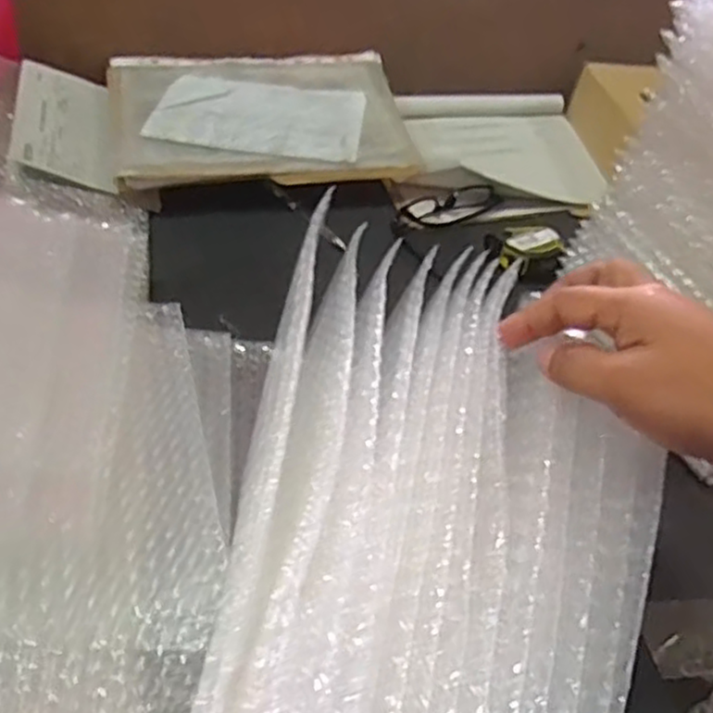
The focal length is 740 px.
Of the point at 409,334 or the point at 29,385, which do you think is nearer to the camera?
the point at 409,334

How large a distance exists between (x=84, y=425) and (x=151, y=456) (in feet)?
0.15

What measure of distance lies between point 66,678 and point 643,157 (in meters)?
0.48

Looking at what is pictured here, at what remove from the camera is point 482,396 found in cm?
31.4

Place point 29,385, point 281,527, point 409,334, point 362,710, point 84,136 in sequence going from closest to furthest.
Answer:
point 362,710
point 281,527
point 409,334
point 29,385
point 84,136

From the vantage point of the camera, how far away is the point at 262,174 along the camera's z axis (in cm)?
71.4

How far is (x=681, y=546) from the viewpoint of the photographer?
485mm

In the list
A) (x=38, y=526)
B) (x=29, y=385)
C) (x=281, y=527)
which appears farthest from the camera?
(x=29, y=385)

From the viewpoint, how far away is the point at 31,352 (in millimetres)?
465

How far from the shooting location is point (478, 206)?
2.475ft

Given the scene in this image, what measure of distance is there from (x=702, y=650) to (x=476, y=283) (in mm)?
266

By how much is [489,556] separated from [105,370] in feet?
1.04

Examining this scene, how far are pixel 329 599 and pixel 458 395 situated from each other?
114 mm

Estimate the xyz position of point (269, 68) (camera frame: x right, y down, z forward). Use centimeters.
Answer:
(-9.9, -33.0, 84.5)

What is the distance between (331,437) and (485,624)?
8.5cm

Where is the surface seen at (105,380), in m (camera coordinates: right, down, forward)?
(-0.165, 0.015, 0.481)

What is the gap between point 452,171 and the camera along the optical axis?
2.453 ft

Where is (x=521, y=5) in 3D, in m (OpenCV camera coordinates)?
(0.211, -0.450, 0.941)

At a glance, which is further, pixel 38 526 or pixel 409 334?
pixel 38 526

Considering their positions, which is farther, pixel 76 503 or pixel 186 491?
pixel 186 491

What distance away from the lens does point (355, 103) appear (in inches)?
31.78

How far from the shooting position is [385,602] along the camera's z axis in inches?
9.41

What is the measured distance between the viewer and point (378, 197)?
78.0 centimetres
